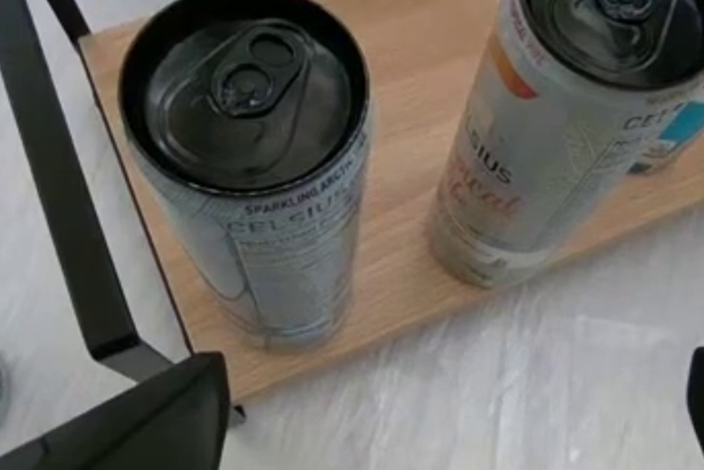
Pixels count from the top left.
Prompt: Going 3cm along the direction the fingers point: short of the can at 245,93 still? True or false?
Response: True.

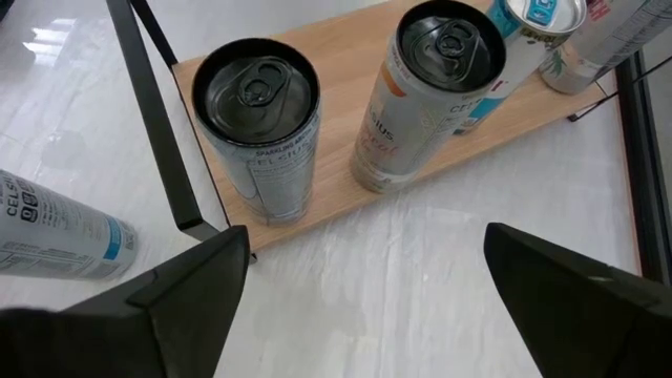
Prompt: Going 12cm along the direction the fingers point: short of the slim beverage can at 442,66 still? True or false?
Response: False.

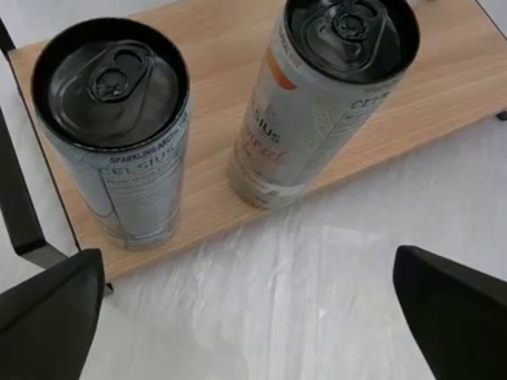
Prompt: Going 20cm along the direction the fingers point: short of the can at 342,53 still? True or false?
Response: False.

